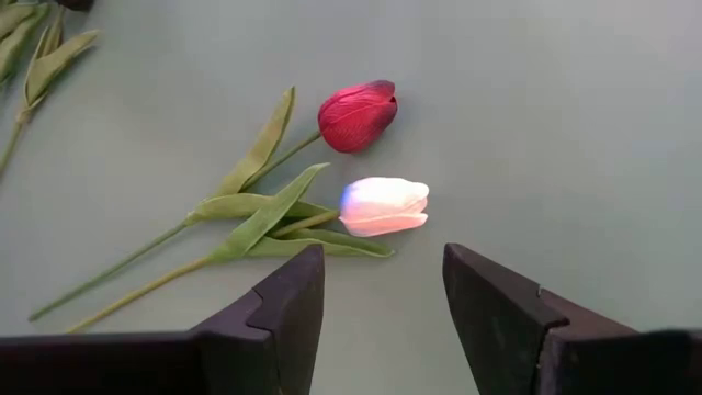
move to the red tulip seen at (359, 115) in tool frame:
Left by 1.0 cm, up by 2.9 cm, forward by 9.9 cm
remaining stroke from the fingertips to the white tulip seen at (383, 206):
7.1 cm
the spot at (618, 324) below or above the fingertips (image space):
Below
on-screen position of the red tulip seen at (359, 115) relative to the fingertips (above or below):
Above
